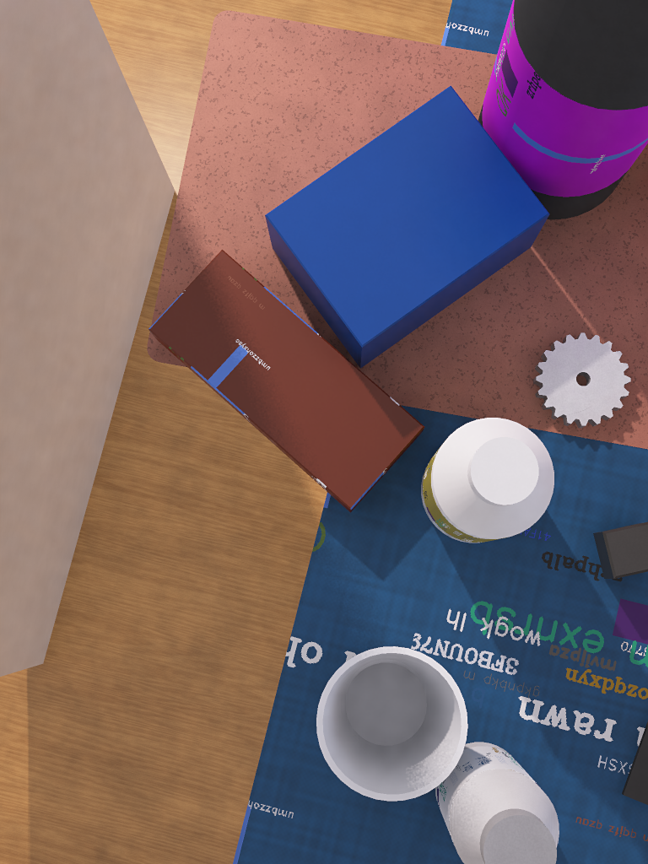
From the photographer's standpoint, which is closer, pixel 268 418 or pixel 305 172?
pixel 268 418

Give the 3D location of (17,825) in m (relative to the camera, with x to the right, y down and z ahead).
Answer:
(-0.354, 0.454, 1.326)

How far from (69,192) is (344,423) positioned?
514 millimetres

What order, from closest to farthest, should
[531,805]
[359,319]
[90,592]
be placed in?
[531,805], [359,319], [90,592]

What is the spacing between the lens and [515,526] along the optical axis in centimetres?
53.5

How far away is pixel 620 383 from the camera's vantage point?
62.5 cm

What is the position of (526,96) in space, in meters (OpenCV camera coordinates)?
(0.092, -0.152, 0.521)

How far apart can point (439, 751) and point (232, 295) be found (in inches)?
10.15

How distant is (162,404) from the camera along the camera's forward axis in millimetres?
1381

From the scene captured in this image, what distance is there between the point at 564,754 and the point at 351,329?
0.831 feet

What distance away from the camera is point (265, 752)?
0.61 m

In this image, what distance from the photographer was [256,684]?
52.74 inches

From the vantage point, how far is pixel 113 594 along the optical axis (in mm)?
1355

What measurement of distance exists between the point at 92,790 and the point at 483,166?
98.7cm

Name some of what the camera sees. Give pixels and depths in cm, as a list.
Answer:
- cup (391, 723): 61.2 cm
- bottle (497, 810): 49.1 cm

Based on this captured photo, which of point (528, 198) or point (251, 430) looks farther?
point (251, 430)

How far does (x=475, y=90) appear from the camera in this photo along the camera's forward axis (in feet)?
2.15

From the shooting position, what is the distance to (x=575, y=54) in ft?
1.50
